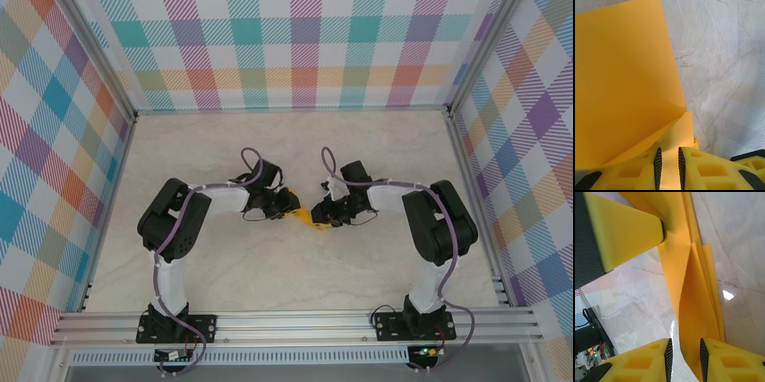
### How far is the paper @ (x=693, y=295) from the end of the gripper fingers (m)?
approx 0.031 meters

